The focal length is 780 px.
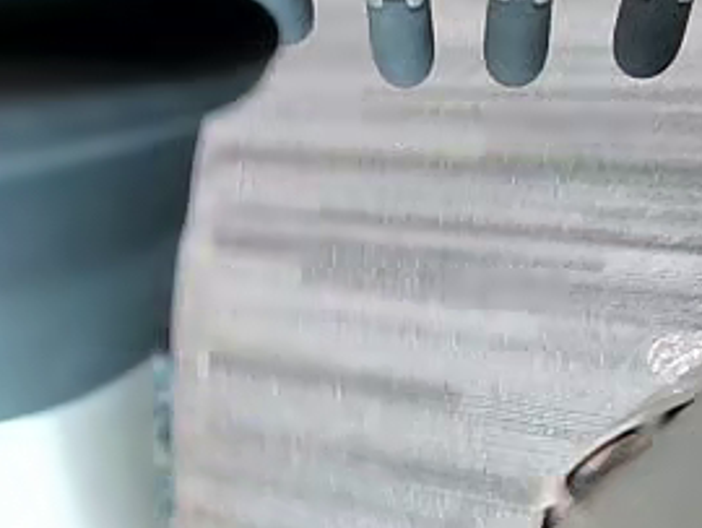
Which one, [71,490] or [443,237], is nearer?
[71,490]

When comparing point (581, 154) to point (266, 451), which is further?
point (266, 451)

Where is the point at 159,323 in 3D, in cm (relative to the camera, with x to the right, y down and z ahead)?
(-1.7, 0.5, 7.5)

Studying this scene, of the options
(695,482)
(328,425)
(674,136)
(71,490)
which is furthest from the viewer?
(328,425)

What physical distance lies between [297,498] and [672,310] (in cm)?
39.2

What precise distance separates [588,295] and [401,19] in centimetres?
51.3

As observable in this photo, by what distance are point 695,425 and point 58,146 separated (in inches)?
7.26

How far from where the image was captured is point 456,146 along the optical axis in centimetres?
66.9

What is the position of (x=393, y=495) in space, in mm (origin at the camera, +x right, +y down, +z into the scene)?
(39, 207, 707)

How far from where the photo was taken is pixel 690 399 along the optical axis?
220 millimetres

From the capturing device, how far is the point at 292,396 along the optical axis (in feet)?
2.498

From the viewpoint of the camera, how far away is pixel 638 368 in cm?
59.4

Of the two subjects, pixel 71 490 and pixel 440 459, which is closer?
pixel 71 490

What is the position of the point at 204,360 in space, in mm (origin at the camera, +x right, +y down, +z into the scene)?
(-143, 96, 814)

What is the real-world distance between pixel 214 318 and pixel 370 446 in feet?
0.680

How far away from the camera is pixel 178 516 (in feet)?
2.736

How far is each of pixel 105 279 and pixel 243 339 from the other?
0.732 meters

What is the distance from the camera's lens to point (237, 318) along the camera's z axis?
0.792 meters

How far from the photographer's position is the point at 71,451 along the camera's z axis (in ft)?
0.245

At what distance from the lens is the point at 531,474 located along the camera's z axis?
0.641 metres

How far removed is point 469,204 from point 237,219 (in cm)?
24.4

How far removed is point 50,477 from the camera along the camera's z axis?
0.076 metres

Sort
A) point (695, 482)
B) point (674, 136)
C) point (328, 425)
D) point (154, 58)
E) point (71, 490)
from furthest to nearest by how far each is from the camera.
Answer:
1. point (328, 425)
2. point (674, 136)
3. point (695, 482)
4. point (71, 490)
5. point (154, 58)
